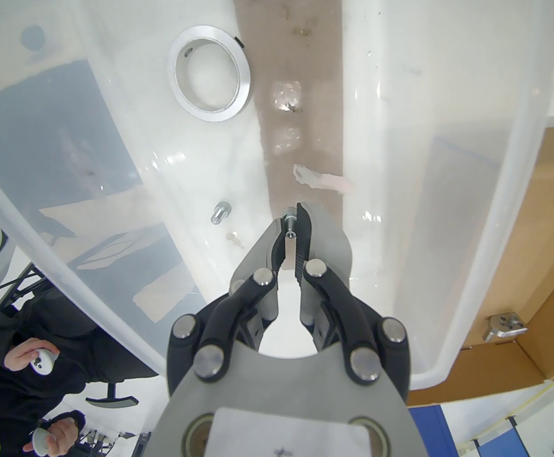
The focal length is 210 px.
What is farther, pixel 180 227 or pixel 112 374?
pixel 112 374

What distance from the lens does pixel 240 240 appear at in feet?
0.682

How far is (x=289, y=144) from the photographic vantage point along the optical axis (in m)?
0.153

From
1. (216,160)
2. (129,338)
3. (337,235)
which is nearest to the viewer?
(337,235)

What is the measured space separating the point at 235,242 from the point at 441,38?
0.688 feet

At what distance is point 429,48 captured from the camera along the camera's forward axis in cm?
11.1

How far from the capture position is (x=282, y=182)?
0.560 ft

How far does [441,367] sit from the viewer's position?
0.131m

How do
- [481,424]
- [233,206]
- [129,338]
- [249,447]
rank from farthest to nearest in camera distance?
[481,424] → [233,206] → [129,338] → [249,447]

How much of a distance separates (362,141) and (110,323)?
0.663 ft

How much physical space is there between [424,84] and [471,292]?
0.125 metres

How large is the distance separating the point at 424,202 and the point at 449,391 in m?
0.272

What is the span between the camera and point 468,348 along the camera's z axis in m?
0.292

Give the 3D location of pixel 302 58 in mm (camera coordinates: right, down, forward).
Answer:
(16, -104, 121)

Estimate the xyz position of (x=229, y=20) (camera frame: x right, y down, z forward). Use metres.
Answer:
(-0.027, -0.120, 0.112)

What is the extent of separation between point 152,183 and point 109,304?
0.319 feet

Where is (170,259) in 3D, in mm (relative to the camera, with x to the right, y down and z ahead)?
(-102, 30, 210)

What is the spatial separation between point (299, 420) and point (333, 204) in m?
0.154

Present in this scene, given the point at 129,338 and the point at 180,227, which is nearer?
the point at 129,338

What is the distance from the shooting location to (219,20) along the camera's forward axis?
112 millimetres

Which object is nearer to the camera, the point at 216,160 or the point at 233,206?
the point at 216,160

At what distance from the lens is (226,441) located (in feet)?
0.150

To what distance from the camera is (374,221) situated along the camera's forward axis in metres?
0.187
